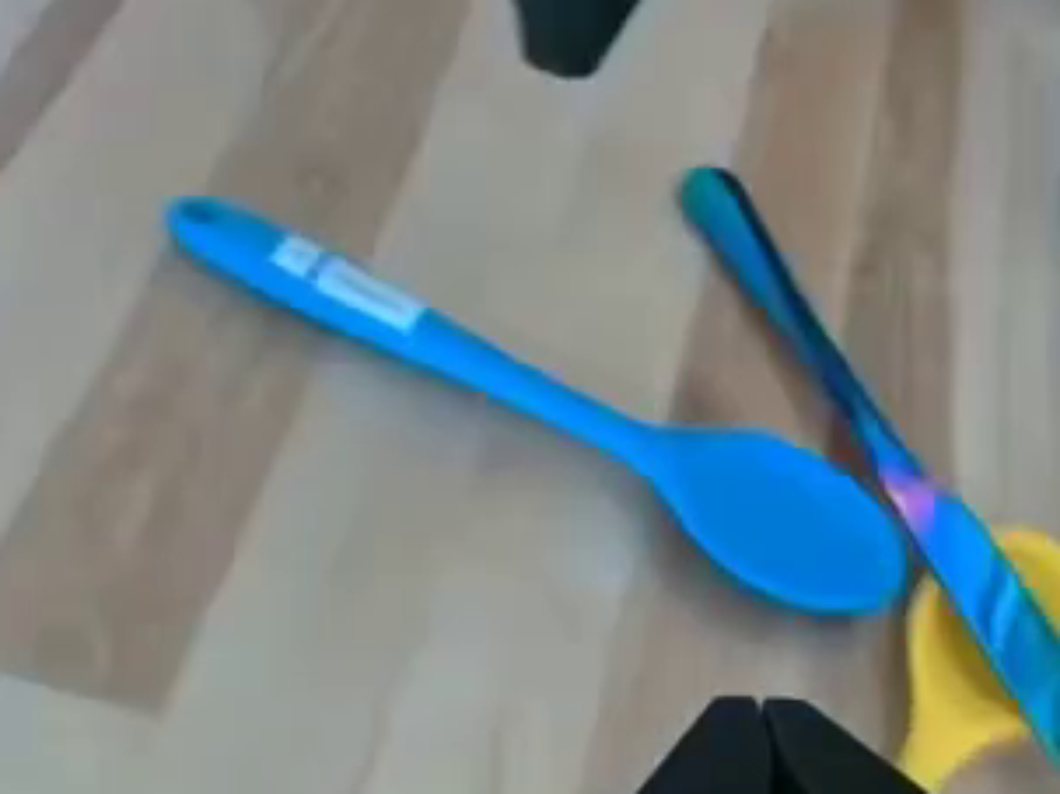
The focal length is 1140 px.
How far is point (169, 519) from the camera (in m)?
0.25
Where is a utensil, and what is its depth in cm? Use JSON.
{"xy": [1016, 634], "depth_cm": 27.5}
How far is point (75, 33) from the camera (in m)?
0.31
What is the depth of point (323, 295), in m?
0.28
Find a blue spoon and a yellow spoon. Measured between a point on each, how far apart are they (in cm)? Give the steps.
Blue spoon: pixel (788, 526), depth ≈ 28.0 cm
Yellow spoon: pixel (960, 704), depth ≈ 27.1 cm
Difference in the image plane ≈ 5.8 cm
Depth difference = 28.0 − 27.1 = 0.9 cm
Straight-line distance = √(difference in the image plane² + depth difference²) = √(5.8² + 0.9²) = 5.9 cm
